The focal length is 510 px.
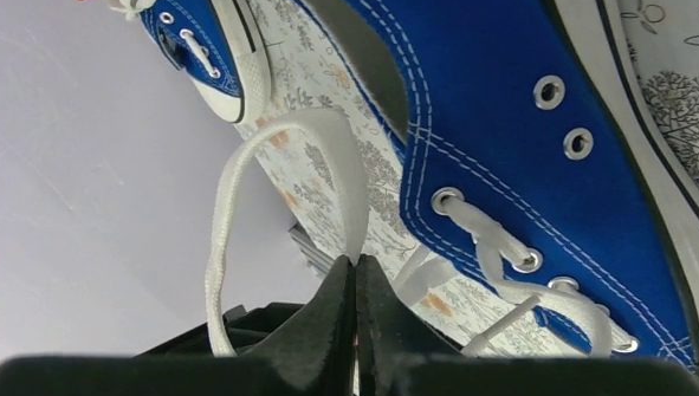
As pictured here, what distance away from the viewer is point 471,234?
15.1 centimetres

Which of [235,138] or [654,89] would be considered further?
[235,138]

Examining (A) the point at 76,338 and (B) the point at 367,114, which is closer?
(B) the point at 367,114

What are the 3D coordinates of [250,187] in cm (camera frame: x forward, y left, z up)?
(77.8, 15.0, 1.6)

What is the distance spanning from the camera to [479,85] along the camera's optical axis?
126 millimetres

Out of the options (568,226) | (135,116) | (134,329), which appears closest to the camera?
(568,226)

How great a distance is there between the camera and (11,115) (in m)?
0.594

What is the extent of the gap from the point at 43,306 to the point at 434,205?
679 mm

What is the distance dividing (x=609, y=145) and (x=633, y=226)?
0.027 meters

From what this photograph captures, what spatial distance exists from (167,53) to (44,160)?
33.9 centimetres

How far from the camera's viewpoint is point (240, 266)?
2.638ft

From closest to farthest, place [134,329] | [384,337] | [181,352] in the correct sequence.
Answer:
[384,337] < [181,352] < [134,329]

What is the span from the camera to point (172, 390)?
3.3 centimetres

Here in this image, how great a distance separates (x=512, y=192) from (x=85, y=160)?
63.2 centimetres

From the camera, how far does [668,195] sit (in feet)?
0.493

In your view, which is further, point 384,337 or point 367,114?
point 367,114

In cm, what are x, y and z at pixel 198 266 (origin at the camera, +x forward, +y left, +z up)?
(76.2, 22.4, -10.2)

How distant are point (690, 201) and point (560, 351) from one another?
0.194 m

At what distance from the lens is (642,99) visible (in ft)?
0.499

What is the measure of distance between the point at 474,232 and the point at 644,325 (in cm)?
6.7

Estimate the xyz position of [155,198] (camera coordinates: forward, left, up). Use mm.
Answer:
(706, 265, 0)

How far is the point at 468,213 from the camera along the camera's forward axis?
14.6cm

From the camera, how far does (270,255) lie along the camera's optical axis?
2.720 feet
